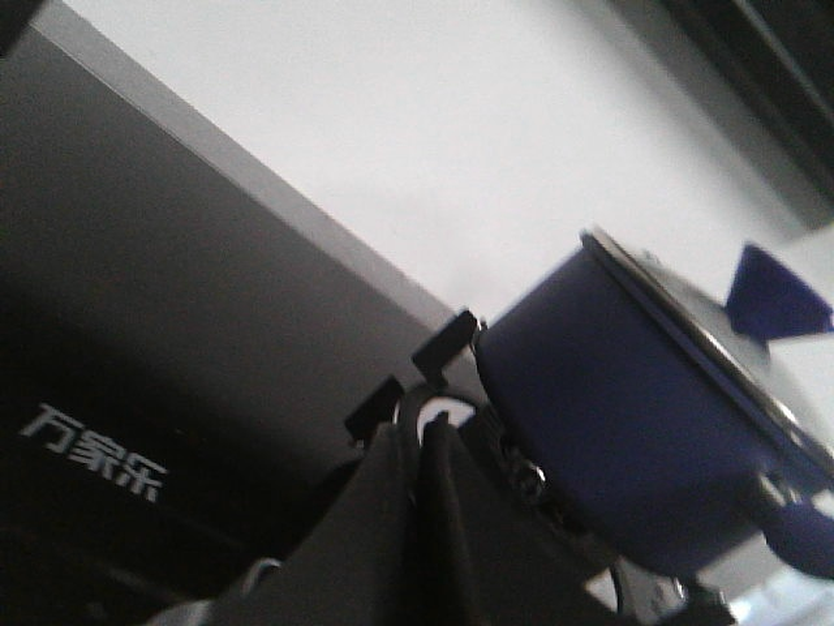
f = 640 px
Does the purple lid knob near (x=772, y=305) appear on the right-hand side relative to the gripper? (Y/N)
Y.
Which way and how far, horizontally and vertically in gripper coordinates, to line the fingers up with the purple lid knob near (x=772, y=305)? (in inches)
Right by 6.3 inches, down by 1.5 inches.
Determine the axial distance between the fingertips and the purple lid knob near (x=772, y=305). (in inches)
6.7 inches.
